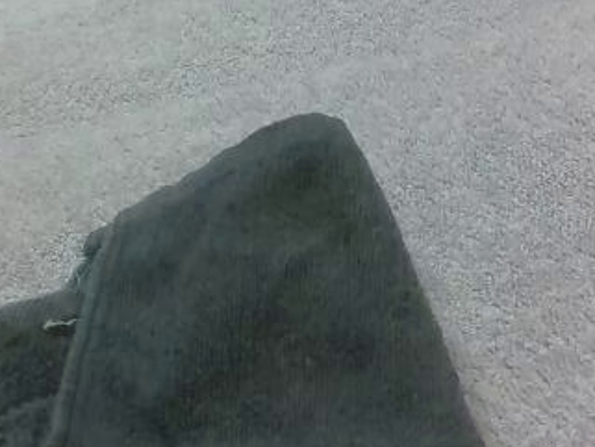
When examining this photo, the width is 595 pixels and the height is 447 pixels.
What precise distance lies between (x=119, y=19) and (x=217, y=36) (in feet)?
0.132

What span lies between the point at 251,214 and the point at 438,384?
6.8 centimetres

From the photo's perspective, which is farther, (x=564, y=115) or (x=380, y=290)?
(x=564, y=115)

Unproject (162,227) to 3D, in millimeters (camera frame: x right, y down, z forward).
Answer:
(-36, 1, 299)

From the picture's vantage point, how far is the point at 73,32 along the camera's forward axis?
1.352 ft

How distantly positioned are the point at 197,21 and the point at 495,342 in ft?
0.560

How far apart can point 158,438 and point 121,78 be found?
0.166m

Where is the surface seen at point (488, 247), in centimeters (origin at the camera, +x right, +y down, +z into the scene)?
(5.4, 0.7, 32.2)

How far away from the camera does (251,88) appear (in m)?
0.379

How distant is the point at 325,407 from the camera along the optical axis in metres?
0.263

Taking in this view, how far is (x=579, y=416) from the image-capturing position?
0.929 feet

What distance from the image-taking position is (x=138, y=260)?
29.4cm

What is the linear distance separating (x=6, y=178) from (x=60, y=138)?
0.075 feet

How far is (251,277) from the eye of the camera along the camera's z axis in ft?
0.937

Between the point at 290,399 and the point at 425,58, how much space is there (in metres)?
0.151

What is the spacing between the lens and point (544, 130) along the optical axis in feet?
1.133

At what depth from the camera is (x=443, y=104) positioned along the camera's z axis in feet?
1.178

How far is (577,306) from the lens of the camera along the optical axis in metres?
0.304

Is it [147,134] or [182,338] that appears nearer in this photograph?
[182,338]

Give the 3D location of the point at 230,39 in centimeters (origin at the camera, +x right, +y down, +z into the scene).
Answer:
(-2.3, -6.4, 39.5)
